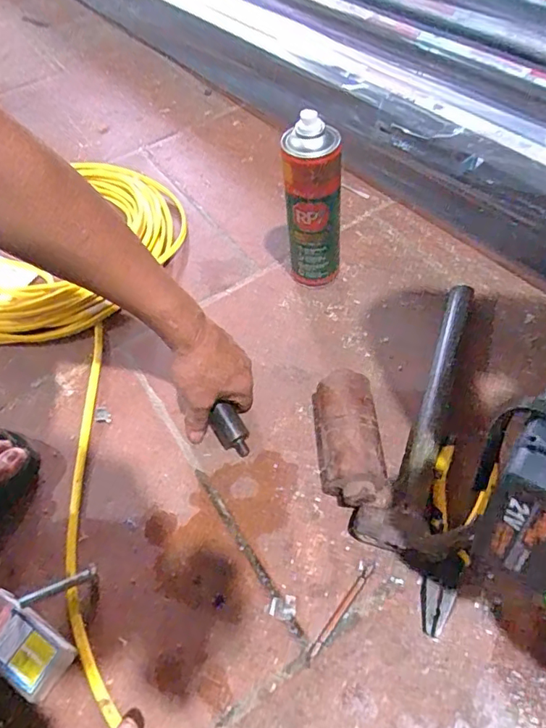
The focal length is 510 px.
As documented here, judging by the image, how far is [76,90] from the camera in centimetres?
102.8

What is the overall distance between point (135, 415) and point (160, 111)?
0.675 metres

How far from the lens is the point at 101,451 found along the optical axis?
0.565 meters

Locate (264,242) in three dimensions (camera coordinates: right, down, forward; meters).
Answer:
(-0.012, -0.176, 0.728)

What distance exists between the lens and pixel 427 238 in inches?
27.87

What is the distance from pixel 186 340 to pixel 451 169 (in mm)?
445

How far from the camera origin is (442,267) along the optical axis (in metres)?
0.671

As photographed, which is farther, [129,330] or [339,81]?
[339,81]

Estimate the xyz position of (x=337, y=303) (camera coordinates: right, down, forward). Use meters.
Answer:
(0.083, -0.078, 0.652)

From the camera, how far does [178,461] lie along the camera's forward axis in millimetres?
549

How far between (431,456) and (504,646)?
16.3cm

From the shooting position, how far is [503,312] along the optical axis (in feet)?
2.051

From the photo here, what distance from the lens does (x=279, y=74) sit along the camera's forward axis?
845mm

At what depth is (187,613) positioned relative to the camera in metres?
0.469

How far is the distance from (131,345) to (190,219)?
24.0cm

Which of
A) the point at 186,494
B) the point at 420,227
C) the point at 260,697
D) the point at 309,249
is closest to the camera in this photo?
the point at 260,697

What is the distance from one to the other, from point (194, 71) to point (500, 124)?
0.648 metres

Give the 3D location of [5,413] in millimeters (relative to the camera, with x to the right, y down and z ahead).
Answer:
(-313, 57, 602)

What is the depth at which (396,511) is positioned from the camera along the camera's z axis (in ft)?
1.532

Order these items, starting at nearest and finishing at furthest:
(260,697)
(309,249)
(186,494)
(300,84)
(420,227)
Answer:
(260,697), (186,494), (309,249), (420,227), (300,84)

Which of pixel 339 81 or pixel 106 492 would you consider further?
pixel 339 81

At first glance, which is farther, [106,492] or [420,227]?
[420,227]

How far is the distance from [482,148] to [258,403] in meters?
0.415
